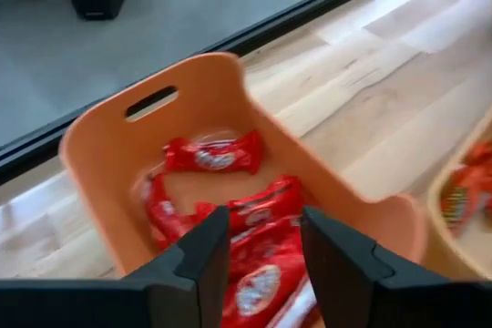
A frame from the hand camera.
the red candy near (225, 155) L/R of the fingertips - Left
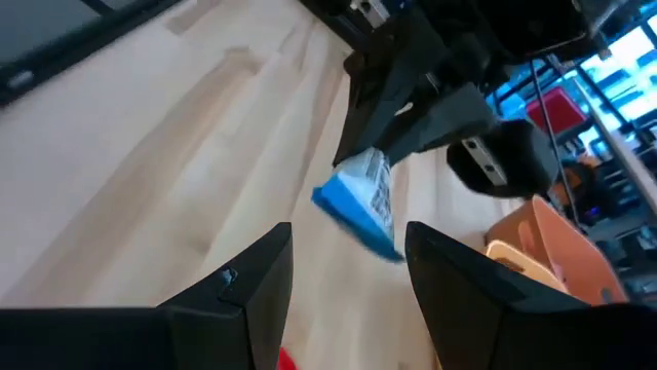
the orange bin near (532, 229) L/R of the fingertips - Right
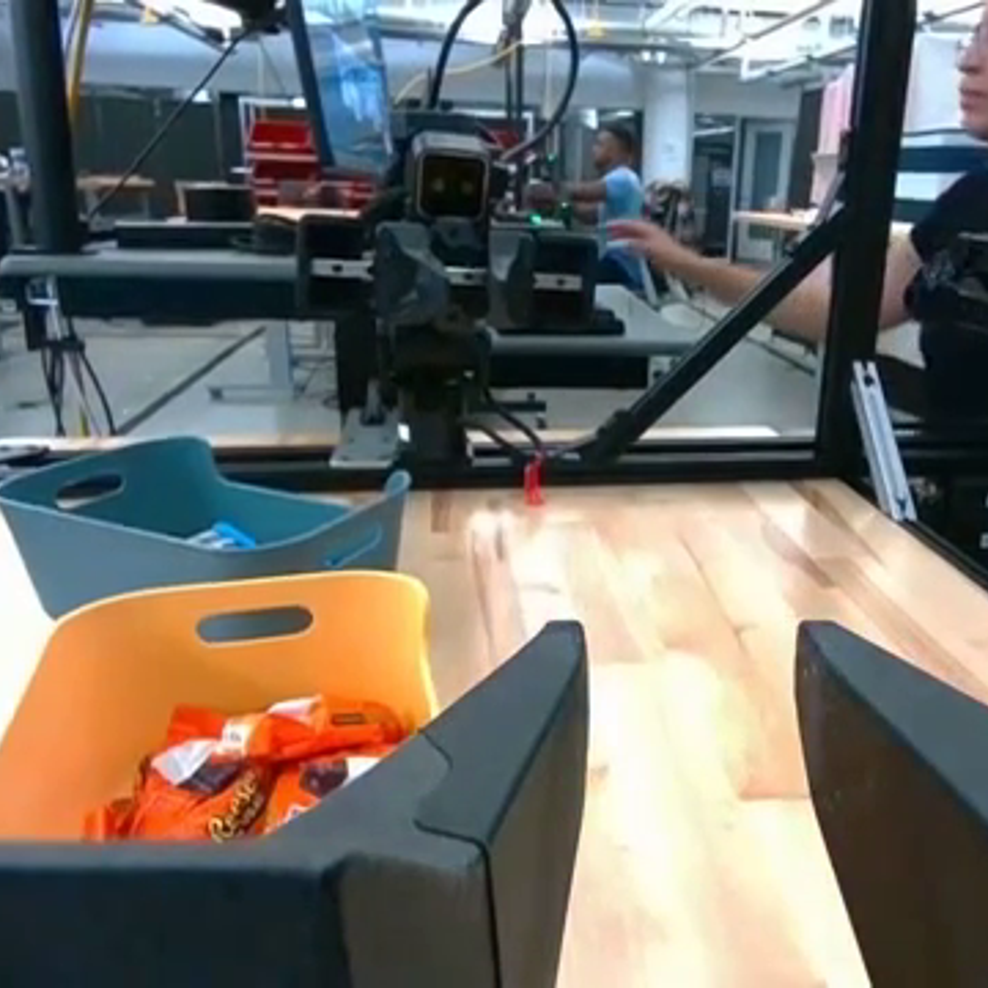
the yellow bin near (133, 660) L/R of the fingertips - Left
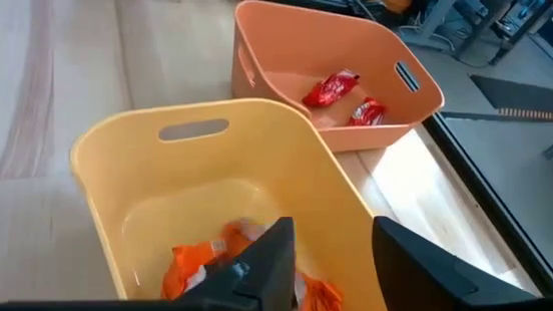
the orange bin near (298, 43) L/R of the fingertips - Left
